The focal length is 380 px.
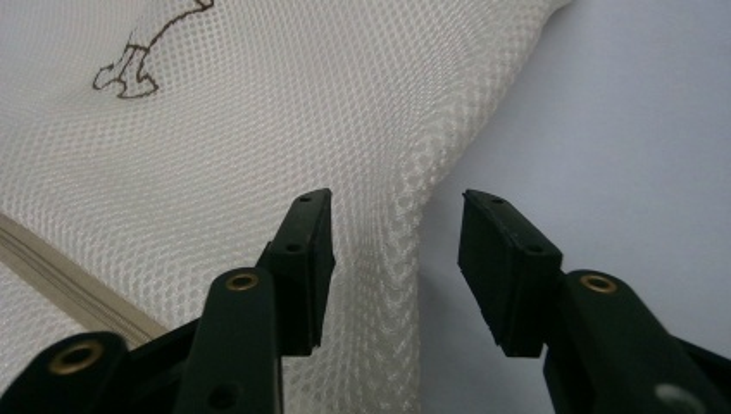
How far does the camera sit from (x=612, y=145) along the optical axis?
161 mm

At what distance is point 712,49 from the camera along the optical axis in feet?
0.58

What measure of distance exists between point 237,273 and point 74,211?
138 millimetres

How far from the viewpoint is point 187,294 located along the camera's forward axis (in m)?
0.12

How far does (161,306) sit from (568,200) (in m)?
0.15

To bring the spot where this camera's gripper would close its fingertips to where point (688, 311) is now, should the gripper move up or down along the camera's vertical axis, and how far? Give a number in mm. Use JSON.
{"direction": "down", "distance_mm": 30}

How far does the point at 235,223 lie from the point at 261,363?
0.352 feet

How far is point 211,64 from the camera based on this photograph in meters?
0.20

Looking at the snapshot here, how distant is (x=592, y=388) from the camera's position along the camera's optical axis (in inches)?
2.35

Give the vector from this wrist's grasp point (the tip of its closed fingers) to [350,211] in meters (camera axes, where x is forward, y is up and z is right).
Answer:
(0.027, 0.005, -0.014)

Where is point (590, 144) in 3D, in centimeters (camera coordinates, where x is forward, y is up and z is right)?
(16.3, 2.7, 9.9)

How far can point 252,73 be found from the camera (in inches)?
7.61

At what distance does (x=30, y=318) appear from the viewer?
134 mm

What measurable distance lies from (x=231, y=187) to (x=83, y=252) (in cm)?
6.0

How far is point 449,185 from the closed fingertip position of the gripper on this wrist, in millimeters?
64

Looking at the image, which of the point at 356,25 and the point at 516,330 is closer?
the point at 516,330

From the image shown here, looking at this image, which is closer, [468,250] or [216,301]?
[216,301]

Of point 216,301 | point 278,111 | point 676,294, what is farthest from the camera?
point 278,111

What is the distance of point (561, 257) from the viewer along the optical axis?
7.1 centimetres

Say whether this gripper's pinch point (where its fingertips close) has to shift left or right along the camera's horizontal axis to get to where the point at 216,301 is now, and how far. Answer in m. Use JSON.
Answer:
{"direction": "left", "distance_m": 0.034}

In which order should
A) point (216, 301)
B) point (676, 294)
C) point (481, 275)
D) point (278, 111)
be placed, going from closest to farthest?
point (216, 301)
point (481, 275)
point (676, 294)
point (278, 111)

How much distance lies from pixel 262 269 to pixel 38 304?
0.400ft

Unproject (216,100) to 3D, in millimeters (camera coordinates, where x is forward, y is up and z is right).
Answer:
(193, 55, -77)

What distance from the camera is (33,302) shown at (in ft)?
0.45

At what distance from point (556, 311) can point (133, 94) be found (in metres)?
0.23

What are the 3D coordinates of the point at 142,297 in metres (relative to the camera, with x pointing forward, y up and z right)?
(0.122, -0.030, -0.073)
